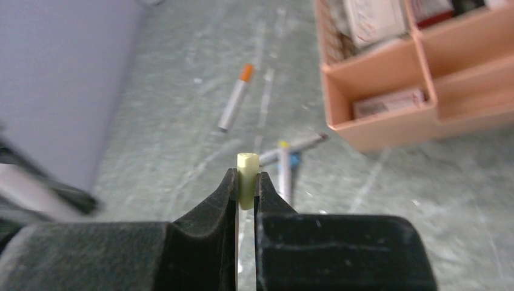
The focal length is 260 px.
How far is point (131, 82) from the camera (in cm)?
71.0
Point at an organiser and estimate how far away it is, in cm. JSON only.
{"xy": [450, 60], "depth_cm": 24.0}
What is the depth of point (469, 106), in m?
0.248
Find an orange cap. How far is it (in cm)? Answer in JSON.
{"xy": [245, 76], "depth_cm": 44.1}
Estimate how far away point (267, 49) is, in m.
0.440
